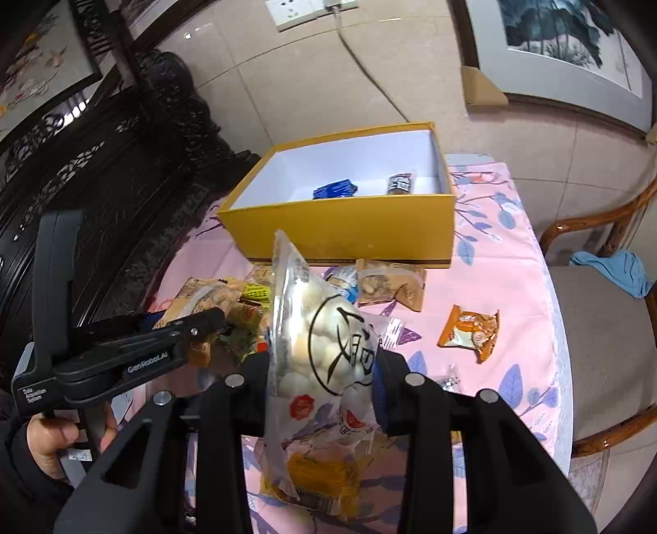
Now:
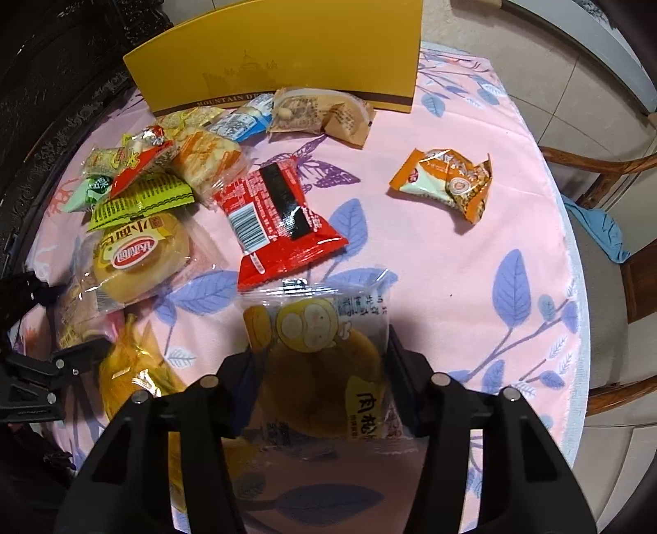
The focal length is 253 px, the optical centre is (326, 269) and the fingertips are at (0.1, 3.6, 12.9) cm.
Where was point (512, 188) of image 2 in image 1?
[517, 316]
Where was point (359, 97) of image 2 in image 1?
[414, 264]
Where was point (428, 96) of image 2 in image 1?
[462, 242]
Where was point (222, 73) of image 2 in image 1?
[313, 245]
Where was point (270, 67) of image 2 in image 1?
[349, 245]
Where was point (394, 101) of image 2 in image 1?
[438, 262]
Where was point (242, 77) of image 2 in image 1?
[328, 248]
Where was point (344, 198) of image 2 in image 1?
[412, 351]
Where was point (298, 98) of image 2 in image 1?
[376, 277]
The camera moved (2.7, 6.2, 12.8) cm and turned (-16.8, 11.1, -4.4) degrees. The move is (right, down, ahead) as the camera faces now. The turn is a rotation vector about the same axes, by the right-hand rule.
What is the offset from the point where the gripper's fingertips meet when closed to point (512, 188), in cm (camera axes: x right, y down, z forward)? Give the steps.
In image 1: (517, 316)
Lens distortion: too large to triangulate
Depth by eye ≈ 15.4 cm
Right of the camera ≈ 14.9 cm
Down from the camera ≈ -6.5 cm
Offset = (right, down, depth) - fingertips = (14.9, -6.5, 15.4) - (0.1, 3.6, 12.9) = (14.8, -10.1, 2.5) cm
Between the fingers? no
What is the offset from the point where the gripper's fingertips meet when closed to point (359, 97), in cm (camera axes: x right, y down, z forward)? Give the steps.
In image 1: (414, 264)
Lens distortion: too large to triangulate
Depth by eye ≈ 19.1 cm
Right of the camera ≈ 3.1 cm
Down from the camera ≈ -15.7 cm
Offset = (right, down, depth) - fingertips = (3.1, -15.7, 19.1) - (0.1, 3.6, 12.9) = (3.0, -19.3, 6.2) cm
Between the fingers? no
